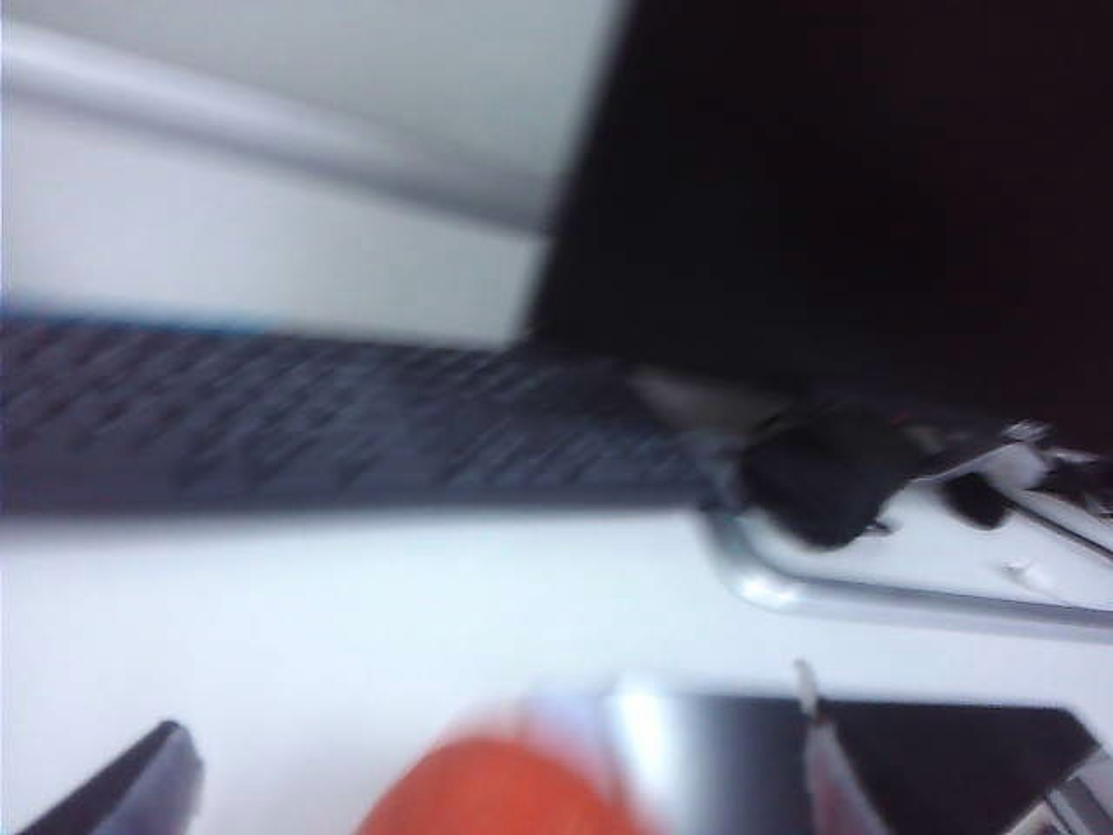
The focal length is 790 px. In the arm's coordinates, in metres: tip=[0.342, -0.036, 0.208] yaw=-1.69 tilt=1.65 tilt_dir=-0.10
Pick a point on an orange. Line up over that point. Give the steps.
Orange: pixel (496, 799)
Going straight down, the gripper lands: below the picture
Error right in the picture: about 0.012 m
Error up in the picture: about 0.045 m
Picture right, in the arm's axes = (cos(yaw), sin(yaw)) = (cos(-1.69), sin(-1.69)) = (-0.119, -0.993)
Picture up, in the arm's axes = (-sin(yaw), cos(yaw)) = (0.993, -0.119)
Move = error right * picture right + error up * picture up = 0.012 * (-0.119, -0.993) + 0.045 * (0.993, -0.119) = (0.043, -0.017) m
New position = tip + move = (0.342, -0.036) + (0.043, -0.017) = (0.385, -0.053) m
Distance to move = sqrt(0.043^2 + (-0.017)^2) = 0.046 m
Lined up before the move (within 0.02 m)? 0.046 >= 0.02, so no
